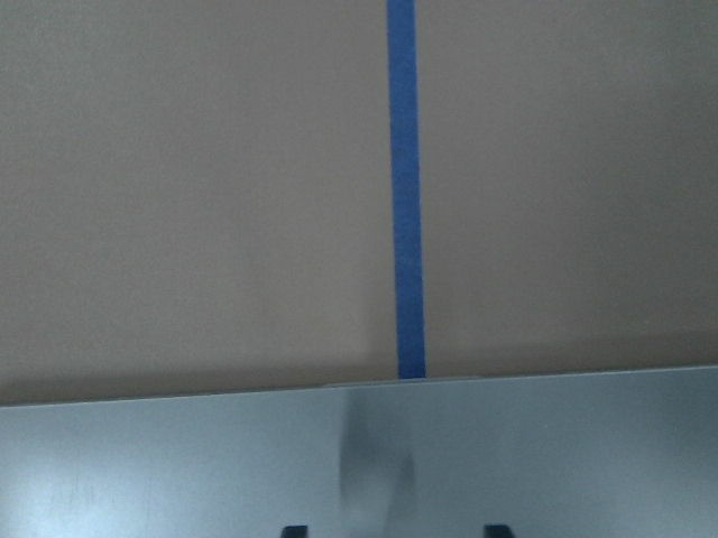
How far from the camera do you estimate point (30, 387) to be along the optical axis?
0.184 meters

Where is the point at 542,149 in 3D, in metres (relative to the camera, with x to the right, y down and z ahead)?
(0.066, -0.044, 0.188)

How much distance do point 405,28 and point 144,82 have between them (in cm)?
9.4

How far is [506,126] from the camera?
18.7 cm

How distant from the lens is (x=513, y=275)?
0.618 feet

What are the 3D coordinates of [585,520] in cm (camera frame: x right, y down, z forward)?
(8.1, 8.9, 18.6)

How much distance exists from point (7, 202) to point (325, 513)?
156 millimetres

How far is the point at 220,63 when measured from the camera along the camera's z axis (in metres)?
0.183

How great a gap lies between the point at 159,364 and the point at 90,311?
3.1cm

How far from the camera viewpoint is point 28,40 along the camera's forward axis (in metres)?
0.181

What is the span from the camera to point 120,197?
183mm

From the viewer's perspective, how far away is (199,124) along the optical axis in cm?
18.3

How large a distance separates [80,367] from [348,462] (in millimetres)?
100

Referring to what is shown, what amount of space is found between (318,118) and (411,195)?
0.043 metres

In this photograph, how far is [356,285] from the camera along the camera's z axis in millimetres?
187

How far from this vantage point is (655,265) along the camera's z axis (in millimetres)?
190

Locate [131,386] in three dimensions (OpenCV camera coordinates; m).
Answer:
(-0.081, 0.041, 0.185)

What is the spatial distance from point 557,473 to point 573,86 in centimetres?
13.9
